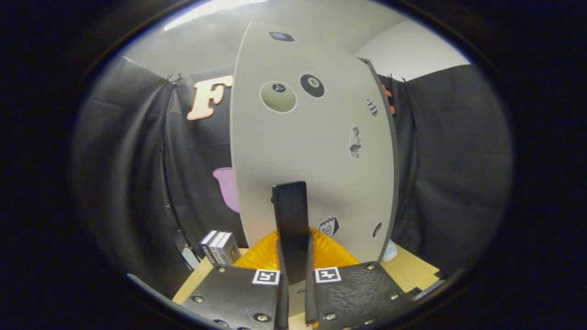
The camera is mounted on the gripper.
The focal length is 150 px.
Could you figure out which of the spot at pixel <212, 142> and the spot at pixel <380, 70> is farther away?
spot at pixel <380, 70>
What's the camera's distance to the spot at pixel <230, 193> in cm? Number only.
64.3
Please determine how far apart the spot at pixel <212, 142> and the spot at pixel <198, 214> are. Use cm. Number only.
41.4
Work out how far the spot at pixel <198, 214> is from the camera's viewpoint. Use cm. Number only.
60.3
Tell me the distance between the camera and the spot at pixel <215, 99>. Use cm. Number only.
59.8
